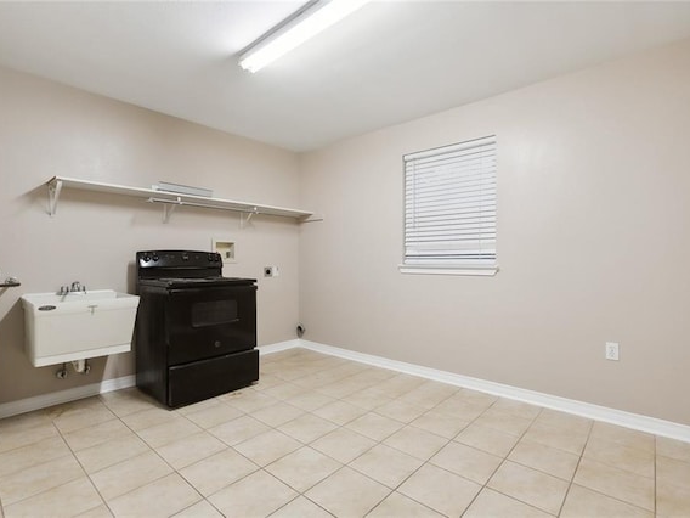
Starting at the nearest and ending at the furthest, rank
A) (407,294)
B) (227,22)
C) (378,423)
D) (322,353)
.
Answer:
(227,22)
(378,423)
(407,294)
(322,353)

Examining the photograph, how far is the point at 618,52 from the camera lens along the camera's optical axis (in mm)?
2251

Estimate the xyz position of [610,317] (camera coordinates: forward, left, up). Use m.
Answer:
(2.35, -1.75, -0.39)

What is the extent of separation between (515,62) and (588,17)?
471mm

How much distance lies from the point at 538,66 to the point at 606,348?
6.37 feet

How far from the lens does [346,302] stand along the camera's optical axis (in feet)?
12.7

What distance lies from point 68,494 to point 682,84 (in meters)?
3.91

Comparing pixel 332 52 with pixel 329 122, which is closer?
pixel 332 52

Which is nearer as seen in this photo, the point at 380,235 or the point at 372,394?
the point at 372,394

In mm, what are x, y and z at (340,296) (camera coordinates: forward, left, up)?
(3929, 49, -411)

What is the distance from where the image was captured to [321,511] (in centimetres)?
149

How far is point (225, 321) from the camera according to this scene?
2866 mm

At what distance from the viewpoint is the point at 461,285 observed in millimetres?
3023

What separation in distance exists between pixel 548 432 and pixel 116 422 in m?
2.75

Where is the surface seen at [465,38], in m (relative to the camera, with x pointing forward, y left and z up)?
(2.10, -0.71, 1.30)

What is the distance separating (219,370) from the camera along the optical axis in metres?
2.77

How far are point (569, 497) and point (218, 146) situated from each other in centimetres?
374

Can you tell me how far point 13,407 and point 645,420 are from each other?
414cm

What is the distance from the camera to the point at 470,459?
190 cm

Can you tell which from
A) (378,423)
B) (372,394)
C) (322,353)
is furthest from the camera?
(322,353)

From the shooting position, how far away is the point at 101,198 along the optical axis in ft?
9.25

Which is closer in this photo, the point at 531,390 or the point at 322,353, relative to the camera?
the point at 531,390

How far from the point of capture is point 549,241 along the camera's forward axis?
8.48 ft
